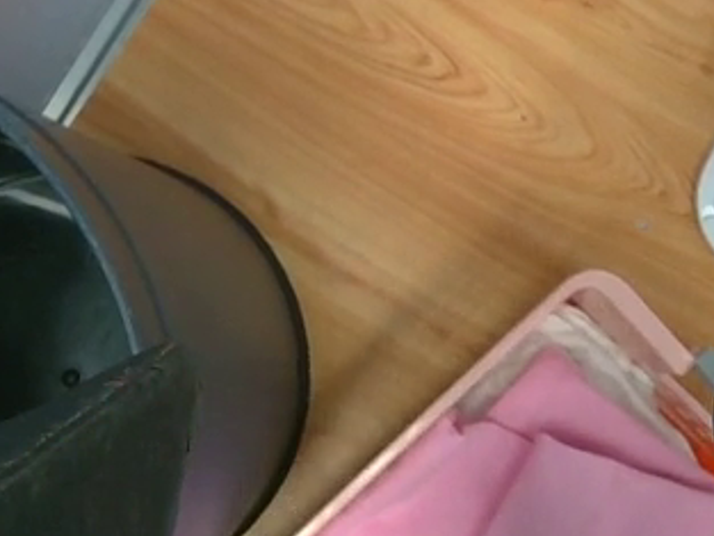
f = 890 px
### Quick sanity check: point (434, 297) more than 100 cm out from the camera?
Nope.

### Find the depth of point (1, 42).
About 45.7 cm.

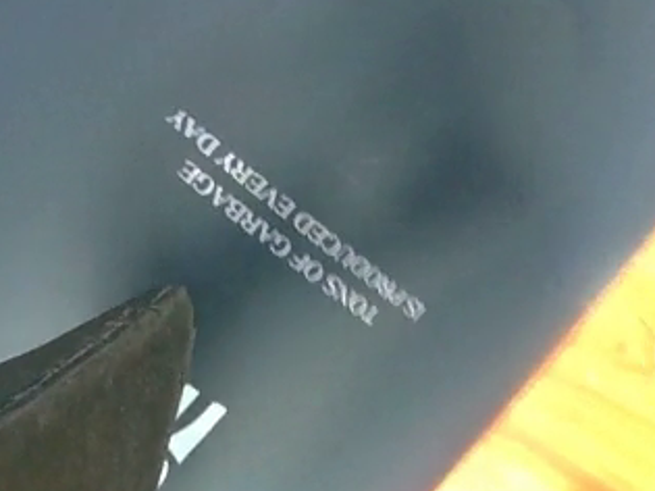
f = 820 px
### Quick sanity check: point (606, 410) more than 20 cm out from the camera?
Yep.

### Find the depth of point (427, 152).
About 17.1 cm.

